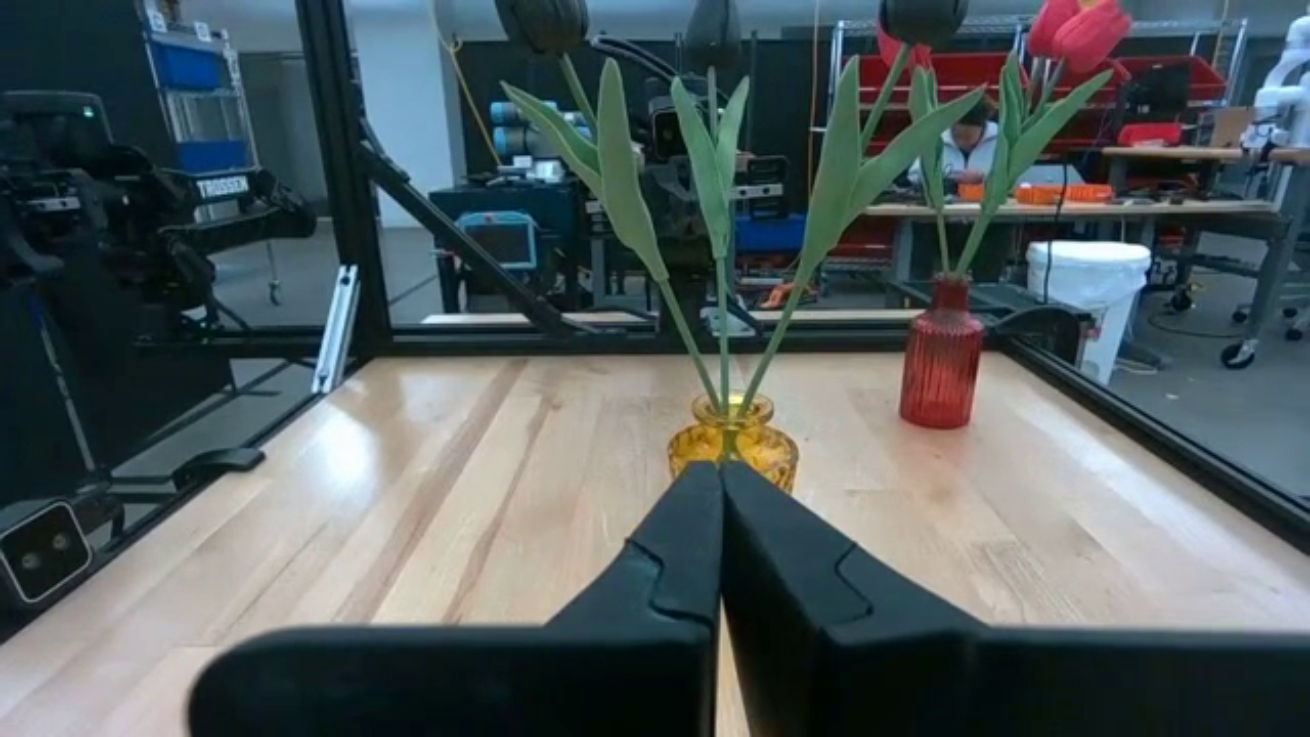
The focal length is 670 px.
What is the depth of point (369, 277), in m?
0.740
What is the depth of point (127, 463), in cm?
239.3
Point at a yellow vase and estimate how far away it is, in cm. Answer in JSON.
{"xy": [766, 449], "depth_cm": 35.3}
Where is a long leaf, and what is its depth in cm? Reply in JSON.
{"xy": [885, 166], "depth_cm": 29.8}
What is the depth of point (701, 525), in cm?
8.0
